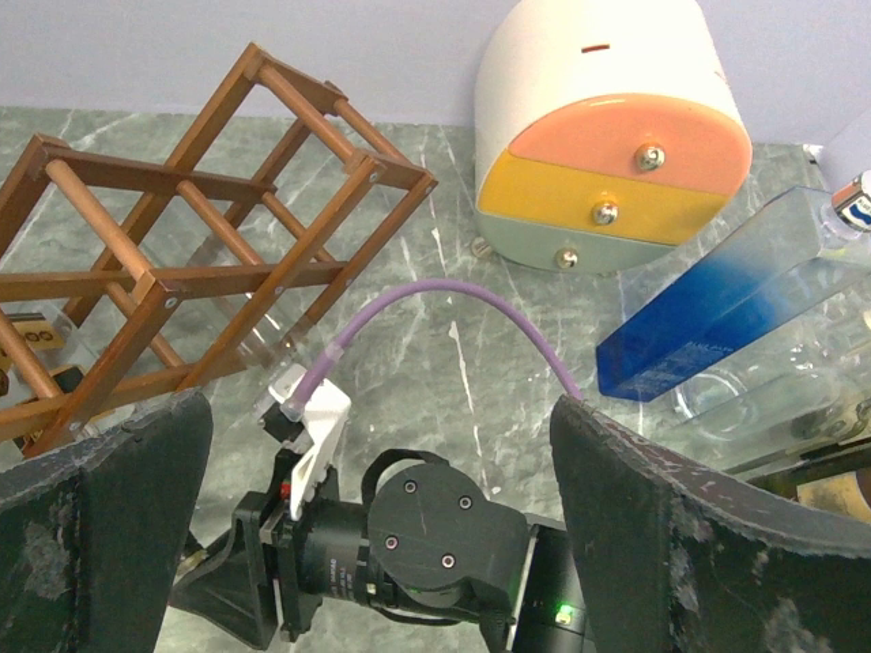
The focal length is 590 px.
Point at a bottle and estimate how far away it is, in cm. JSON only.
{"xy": [799, 252], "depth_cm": 38.7}
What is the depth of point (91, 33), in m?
0.57
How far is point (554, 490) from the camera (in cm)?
55.9
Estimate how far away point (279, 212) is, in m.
0.53
